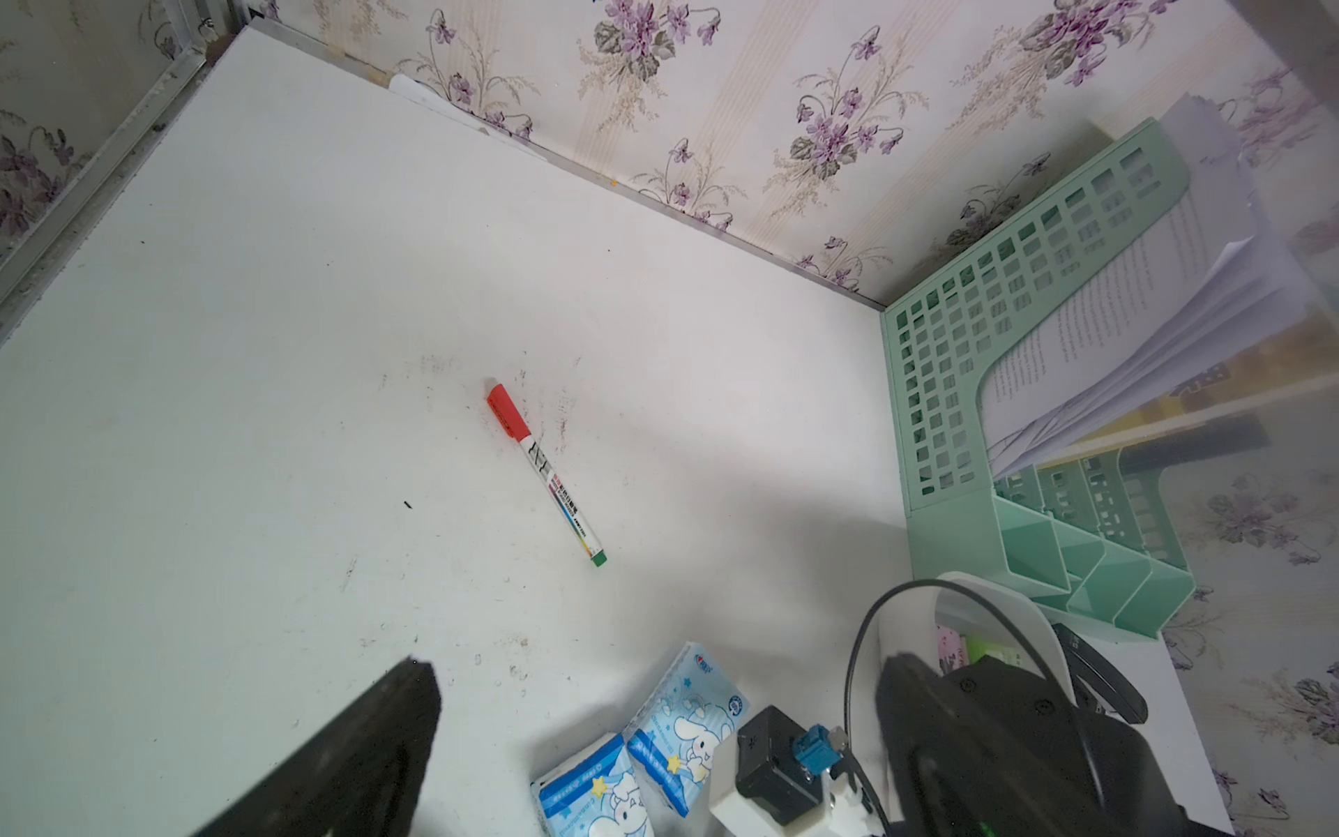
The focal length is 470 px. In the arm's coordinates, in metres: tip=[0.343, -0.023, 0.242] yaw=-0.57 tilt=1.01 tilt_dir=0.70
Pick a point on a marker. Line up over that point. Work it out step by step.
Marker: at (499, 399)
Going straight down, the gripper lands at: (496, 672)
Error right in the picture ≈ -0.025 m
Error up in the picture ≈ 0.166 m
Picture right, in the arm's axes = (cos(yaw), sin(yaw)) = (cos(-0.57), sin(-0.57)) = (0.842, -0.540)
Picture up, in the arm's axes = (-sin(yaw), cos(yaw)) = (0.540, 0.842)
Move = error right * picture right + error up * picture up = -0.025 * (0.842, -0.540) + 0.166 * (0.540, 0.842) = (0.069, 0.153) m
New position = tip + move = (0.343, -0.023) + (0.069, 0.153) = (0.412, 0.130) m
Distance to move = sqrt(0.069^2 + 0.153^2) = 0.168 m
Lined up to begin with (within 0.02 m)? 0.168 >= 0.02, so no
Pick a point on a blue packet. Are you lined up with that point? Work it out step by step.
Blue packet: at (690, 713)
Going straight down, the gripper lands at: (496, 672)
Error right in the picture ≈ 0.118 m
Error up in the picture ≈ -0.021 m
Picture right, in the arm's axes = (cos(yaw), sin(yaw)) = (cos(-0.57), sin(-0.57)) = (0.842, -0.540)
Picture up, in the arm's axes = (-sin(yaw), cos(yaw)) = (0.540, 0.842)
Move = error right * picture right + error up * picture up = 0.118 * (0.842, -0.540) + (-0.021) * (0.540, 0.842) = (0.088, -0.081) m
New position = tip + move = (0.343, -0.023) + (0.088, -0.081) = (0.431, -0.104) m
Distance to move = sqrt(0.088^2 + (-0.081)^2) = 0.120 m
Lined up (within 0.02 m)? 0.120 >= 0.02, so no
